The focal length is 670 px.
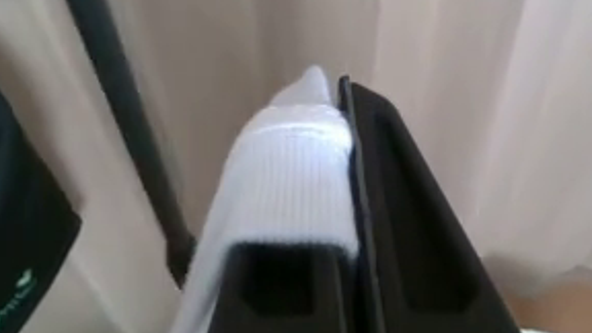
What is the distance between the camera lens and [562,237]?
1197mm

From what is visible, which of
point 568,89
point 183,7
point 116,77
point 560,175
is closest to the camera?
point 116,77

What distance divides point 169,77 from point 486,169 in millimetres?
479

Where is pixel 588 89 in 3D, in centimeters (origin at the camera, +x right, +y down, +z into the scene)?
(35.8, -9.6, 82.6)

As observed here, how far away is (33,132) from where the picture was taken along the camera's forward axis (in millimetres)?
792

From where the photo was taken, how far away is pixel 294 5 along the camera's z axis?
686 millimetres

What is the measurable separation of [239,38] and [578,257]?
2.849ft

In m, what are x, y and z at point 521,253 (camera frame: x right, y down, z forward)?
(0.411, 0.157, 1.249)

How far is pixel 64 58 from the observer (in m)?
0.74

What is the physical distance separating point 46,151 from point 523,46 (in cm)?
57.7

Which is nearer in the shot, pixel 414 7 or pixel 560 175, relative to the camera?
pixel 414 7

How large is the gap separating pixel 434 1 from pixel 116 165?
0.47 meters

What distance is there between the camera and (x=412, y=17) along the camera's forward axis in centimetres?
70.2

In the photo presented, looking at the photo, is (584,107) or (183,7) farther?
(584,107)

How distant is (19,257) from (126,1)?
0.30 metres

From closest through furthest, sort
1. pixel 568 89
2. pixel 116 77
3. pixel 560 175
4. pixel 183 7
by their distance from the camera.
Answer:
pixel 116 77 < pixel 183 7 < pixel 568 89 < pixel 560 175

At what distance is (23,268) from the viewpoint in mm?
731

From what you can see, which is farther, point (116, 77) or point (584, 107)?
point (584, 107)

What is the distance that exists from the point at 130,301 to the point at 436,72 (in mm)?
711

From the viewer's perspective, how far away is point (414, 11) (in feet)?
2.29

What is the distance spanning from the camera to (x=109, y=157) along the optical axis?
0.88m

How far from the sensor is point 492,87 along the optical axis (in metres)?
0.80

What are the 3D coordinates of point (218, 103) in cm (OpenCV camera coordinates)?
(-9.3, -7.7, 80.6)
